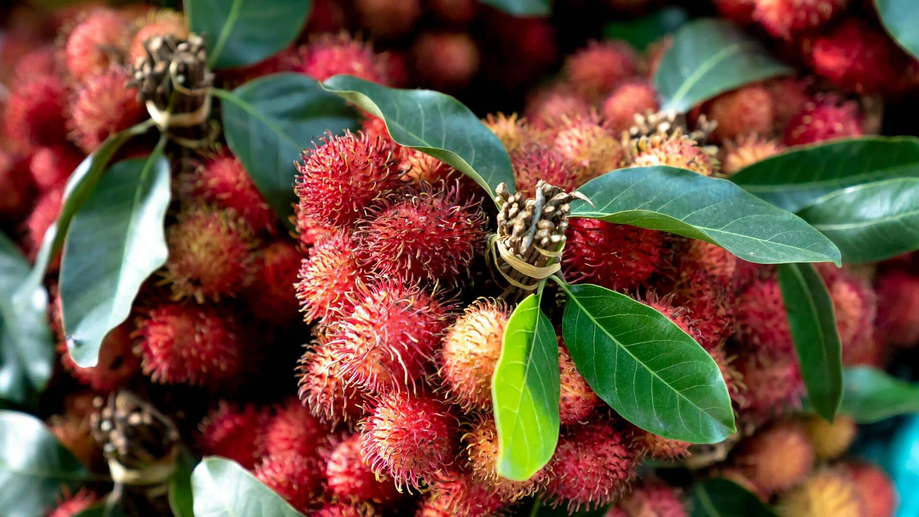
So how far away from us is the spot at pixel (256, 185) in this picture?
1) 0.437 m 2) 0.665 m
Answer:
1) 0.437 m
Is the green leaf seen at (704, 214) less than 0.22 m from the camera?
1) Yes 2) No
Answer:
2) No
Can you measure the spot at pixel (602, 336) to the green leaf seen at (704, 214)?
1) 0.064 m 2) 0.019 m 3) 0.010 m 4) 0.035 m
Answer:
1) 0.064 m
